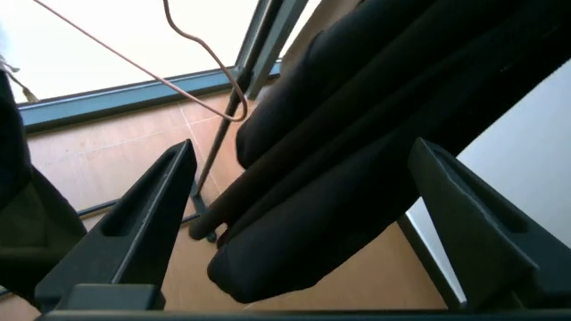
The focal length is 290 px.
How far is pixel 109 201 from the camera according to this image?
3.612ft

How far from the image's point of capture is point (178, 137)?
1.315 meters

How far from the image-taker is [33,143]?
1097 millimetres
